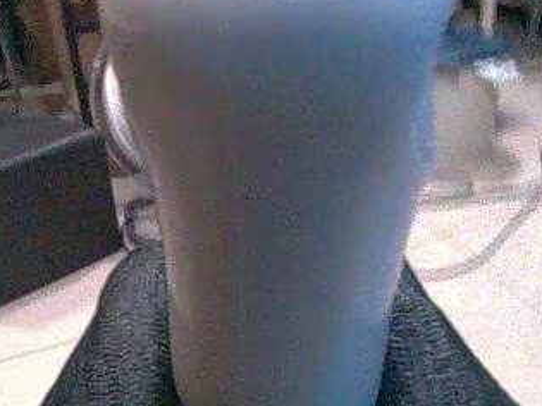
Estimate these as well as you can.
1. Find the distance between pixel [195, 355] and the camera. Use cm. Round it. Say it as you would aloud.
six centimetres
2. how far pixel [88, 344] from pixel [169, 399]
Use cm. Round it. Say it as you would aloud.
one centimetre
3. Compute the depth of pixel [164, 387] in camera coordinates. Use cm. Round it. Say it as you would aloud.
six centimetres
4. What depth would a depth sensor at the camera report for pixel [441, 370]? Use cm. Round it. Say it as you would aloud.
seven centimetres
